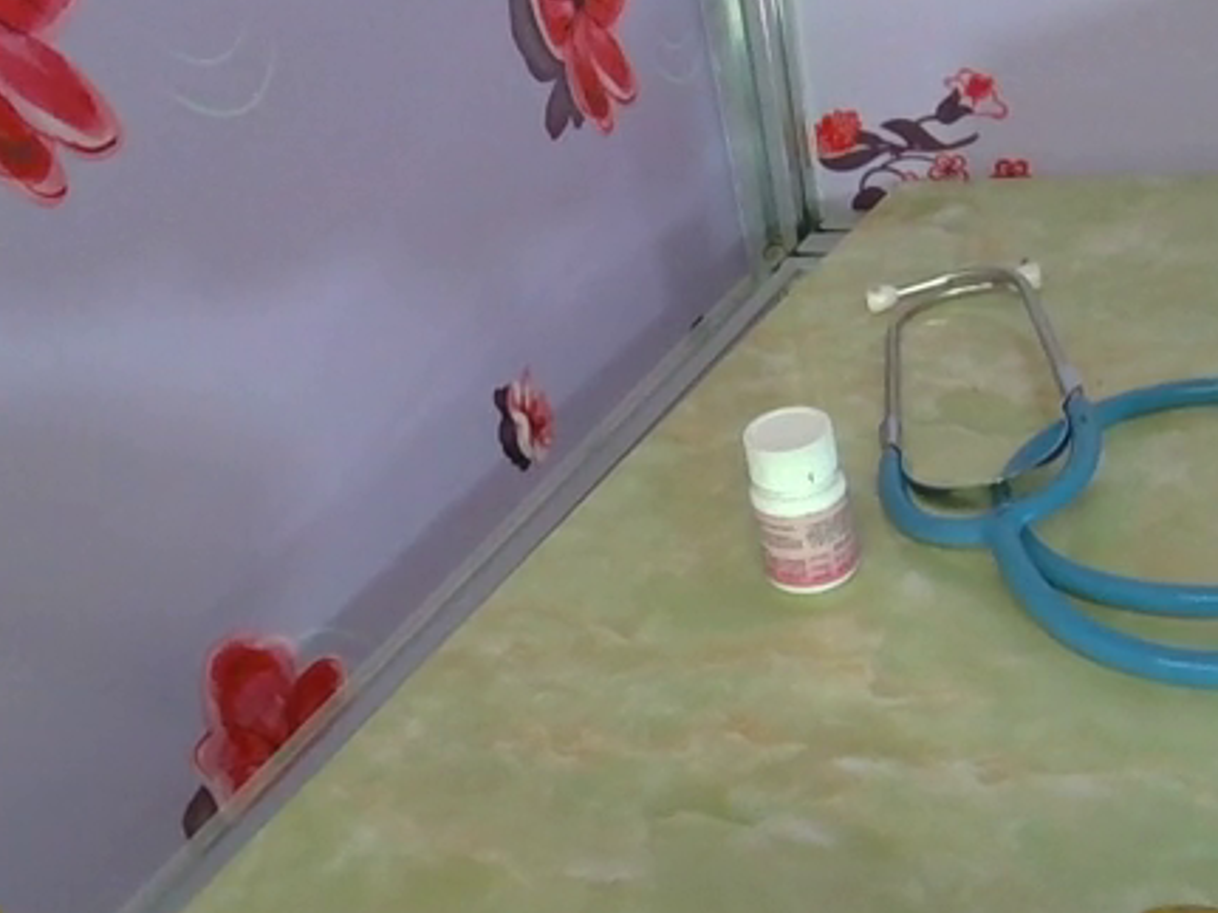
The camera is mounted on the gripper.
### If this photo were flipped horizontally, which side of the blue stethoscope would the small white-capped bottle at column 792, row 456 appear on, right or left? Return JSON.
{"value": "right"}

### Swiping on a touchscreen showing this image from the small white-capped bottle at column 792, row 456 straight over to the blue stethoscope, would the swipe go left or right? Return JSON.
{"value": "right"}

